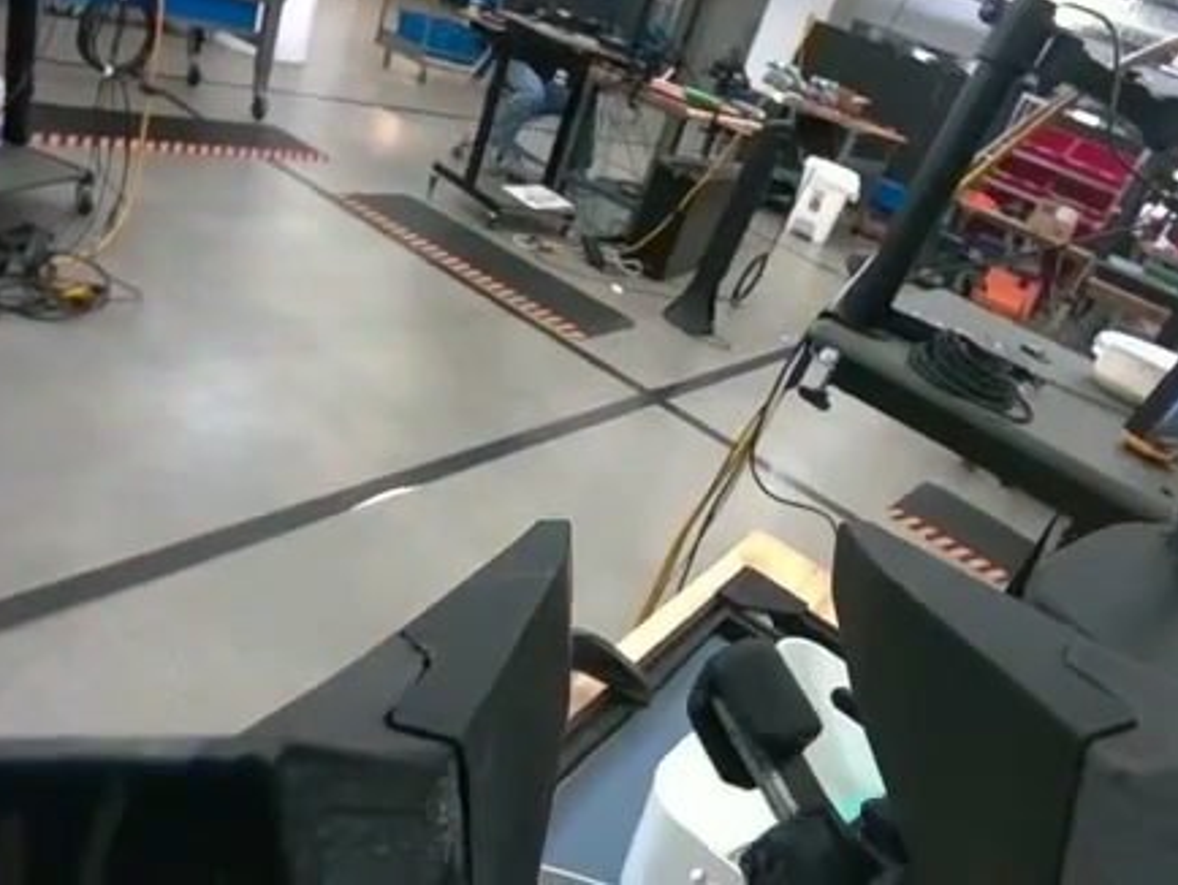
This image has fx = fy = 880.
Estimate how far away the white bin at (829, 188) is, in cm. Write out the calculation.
True size: about 45.0 cm
Opposite edges: (811, 241), (837, 164)
Size in the image = sqrt((837 - 811)^2 + (241 - 164)^2) = 81 px
Distance = focal length * true size / size in the image = 880 * 45.0 / 81 = 488.9 cm
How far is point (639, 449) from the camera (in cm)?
271.8
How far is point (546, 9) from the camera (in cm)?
385.6
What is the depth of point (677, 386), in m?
3.218
